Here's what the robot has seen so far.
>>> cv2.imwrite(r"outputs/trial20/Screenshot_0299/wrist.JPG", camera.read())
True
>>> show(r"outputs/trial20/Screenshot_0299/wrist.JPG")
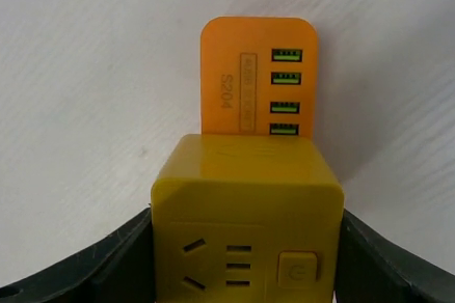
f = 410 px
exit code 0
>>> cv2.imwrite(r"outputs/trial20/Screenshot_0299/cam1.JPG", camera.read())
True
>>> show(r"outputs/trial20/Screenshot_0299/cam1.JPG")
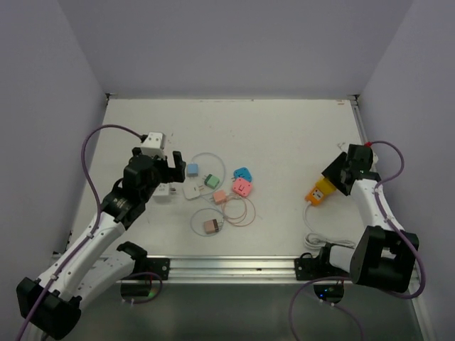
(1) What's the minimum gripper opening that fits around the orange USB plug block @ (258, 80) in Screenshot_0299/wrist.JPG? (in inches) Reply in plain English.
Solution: The orange USB plug block @ (258, 80) in Screenshot_0299/wrist.JPG has a width of 1.9 inches.
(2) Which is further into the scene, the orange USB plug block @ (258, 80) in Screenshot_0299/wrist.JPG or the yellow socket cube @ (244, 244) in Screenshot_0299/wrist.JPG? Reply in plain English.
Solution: From the camera's viewpoint, the farther of the orange USB plug block @ (258, 80) in Screenshot_0299/wrist.JPG and the yellow socket cube @ (244, 244) in Screenshot_0299/wrist.JPG is the orange USB plug block.
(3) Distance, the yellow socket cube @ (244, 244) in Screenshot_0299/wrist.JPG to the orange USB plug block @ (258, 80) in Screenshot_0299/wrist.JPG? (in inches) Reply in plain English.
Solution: Measured point to point, the yellow socket cube @ (244, 244) in Screenshot_0299/wrist.JPG and the orange USB plug block @ (258, 80) in Screenshot_0299/wrist.JPG are 2.9 inches apart.
